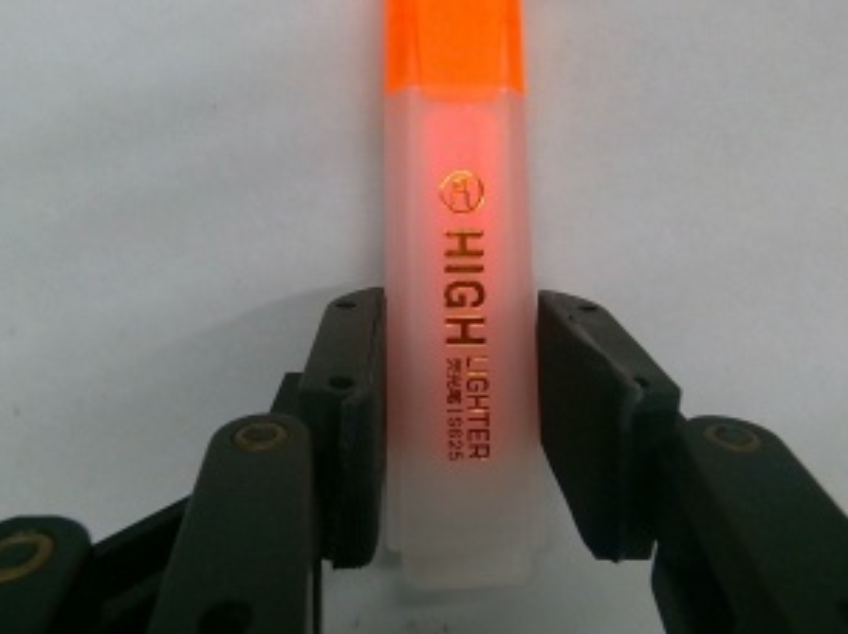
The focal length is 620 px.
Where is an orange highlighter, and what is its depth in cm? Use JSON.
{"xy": [465, 473], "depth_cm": 9.3}
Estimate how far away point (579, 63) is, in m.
0.119
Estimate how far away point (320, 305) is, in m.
0.111
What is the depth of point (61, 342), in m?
0.107
